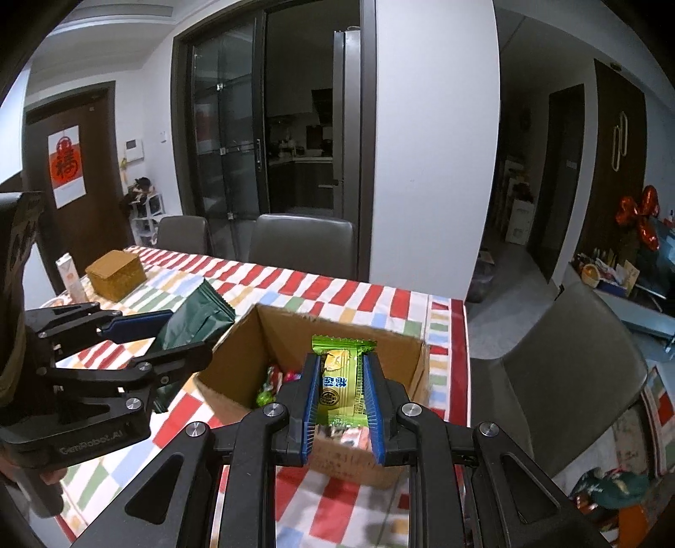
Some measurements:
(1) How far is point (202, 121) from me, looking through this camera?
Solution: 139.9 cm.
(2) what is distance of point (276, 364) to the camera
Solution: 39.3 cm.
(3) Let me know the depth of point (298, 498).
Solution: 24.3 cm.
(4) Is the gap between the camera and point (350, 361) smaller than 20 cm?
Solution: Yes.
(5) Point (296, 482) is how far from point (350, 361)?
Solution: 26.8 cm.
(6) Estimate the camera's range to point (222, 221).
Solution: 182.8 cm.
